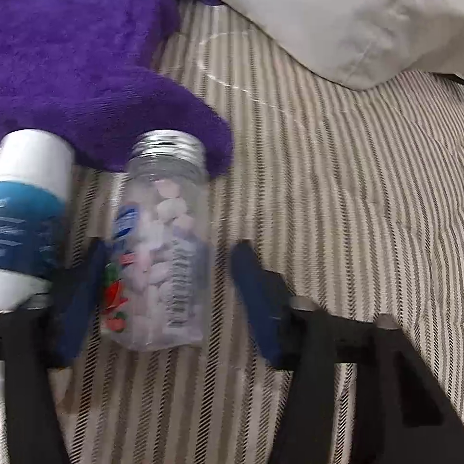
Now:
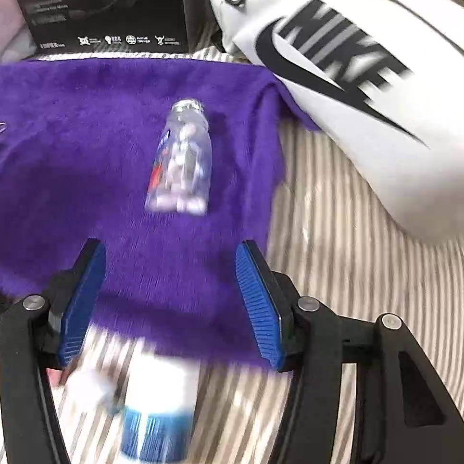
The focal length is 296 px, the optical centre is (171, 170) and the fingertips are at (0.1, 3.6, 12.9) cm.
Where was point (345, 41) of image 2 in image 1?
out of view
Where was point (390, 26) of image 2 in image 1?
out of view
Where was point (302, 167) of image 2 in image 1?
[199, 24]
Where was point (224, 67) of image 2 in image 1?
out of view
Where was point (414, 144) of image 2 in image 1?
out of view
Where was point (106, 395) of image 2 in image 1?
out of view
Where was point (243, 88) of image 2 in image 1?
out of view
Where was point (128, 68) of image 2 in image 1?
out of view
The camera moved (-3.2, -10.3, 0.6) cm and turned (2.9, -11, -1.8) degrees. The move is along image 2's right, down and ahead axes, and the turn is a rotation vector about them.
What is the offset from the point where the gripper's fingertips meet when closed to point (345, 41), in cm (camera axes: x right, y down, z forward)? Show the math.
In image 1: out of view, so can't triangulate
Estimated depth ≈ 14.4 cm
Right of the camera ≈ 10.6 cm
Down from the camera ≈ -7.8 cm
From the fingertips = (right, down, depth) - fingertips = (10.6, -7.8, 14.4) - (0.1, 3.6, 12.9) = (10.5, -11.4, 1.5) cm
Would closing now pinch that exact spot? no
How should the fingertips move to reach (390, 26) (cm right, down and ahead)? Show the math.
In image 1: out of view, so can't triangulate
Estimated depth ≈ 11.8 cm
Right of the camera ≈ 12.4 cm
Down from the camera ≈ -8.1 cm
From the fingertips = (right, down, depth) - fingertips = (12.4, -8.1, 11.8) - (0.1, 3.6, 12.9) = (12.3, -11.7, -1.1) cm
Would closing now pinch that exact spot? no
